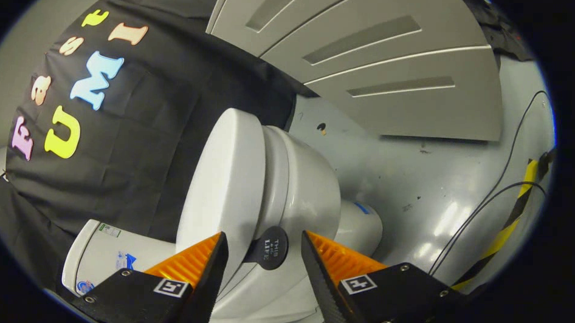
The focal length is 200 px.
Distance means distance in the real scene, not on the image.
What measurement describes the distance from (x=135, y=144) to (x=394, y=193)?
1278 millimetres

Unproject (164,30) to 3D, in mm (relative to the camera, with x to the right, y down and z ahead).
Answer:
(-759, -948, 768)

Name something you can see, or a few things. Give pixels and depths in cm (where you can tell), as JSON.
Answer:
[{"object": "smooth white toilet lid", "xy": [227, 186]}, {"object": "black cloth wall", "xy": [145, 132], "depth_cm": 89.5}, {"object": "white tank", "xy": [106, 256]}, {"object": "white shiny toilet", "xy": [297, 192]}, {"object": "grey floor", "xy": [419, 180], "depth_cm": 51.6}, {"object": "small round black sticker", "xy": [271, 248]}]

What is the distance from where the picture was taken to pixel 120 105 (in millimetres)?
778

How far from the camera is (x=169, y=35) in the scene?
81.0 centimetres

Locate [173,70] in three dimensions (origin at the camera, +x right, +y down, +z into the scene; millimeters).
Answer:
(-684, -634, 916)

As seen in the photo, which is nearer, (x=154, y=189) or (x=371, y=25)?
(x=371, y=25)

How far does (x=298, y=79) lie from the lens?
44.3 centimetres

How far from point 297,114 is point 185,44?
954mm

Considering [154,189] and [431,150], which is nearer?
[431,150]

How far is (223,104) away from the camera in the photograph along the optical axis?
1129mm

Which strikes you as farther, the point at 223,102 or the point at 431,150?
the point at 223,102

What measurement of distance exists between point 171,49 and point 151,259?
1.293m

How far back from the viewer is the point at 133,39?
695 mm

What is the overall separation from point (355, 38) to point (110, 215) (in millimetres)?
1453

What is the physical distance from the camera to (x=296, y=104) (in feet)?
4.503

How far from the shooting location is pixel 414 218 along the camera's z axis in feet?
1.571

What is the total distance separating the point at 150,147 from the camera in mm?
925
